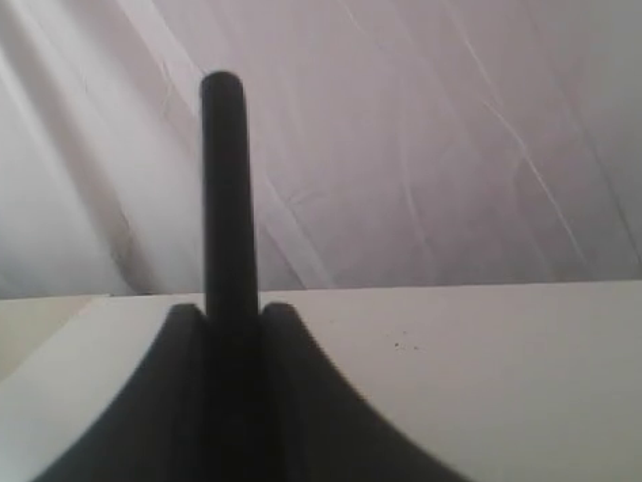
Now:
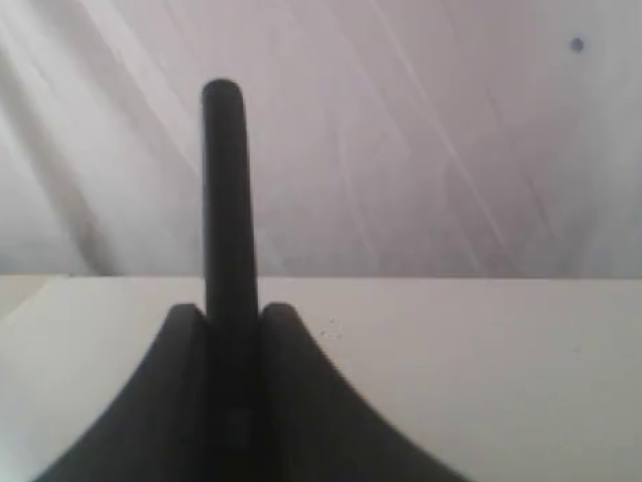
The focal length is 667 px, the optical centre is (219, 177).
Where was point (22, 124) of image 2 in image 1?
[59, 144]
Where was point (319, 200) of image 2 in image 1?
[376, 210]
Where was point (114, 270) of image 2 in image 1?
[156, 289]
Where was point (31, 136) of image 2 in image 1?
[69, 156]
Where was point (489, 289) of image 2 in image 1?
[578, 296]
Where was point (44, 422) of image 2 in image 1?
hidden
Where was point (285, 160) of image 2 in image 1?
[339, 170]
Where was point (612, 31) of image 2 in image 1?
out of view
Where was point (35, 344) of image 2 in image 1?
[82, 366]
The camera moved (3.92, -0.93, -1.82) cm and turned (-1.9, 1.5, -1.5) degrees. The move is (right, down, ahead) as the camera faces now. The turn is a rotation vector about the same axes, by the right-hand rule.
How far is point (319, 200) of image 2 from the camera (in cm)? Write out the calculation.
In image 1: (376, 210)
Lens distortion: small
Corrected for the turn = (376, 210) rotated by (1.9, -1.5, 1.5) degrees = (357, 192)
Disparity in x = 357 − 319 = 38 px
Pixels from centre = 357 − 219 = 138 px
Depth = (focal length × move right − pixels from centre × move ahead) ÷ disparity = (667 × 3.92 − 138 × (-1.82)) ÷ 38 = (2614.64 − (-251.16)) ÷ 38 = 2865.8 ÷ 38 = 75.4 cm
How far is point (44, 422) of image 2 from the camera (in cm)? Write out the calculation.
In image 1: hidden, so can't triangulate
Depth by eye ≈ 72.5 cm
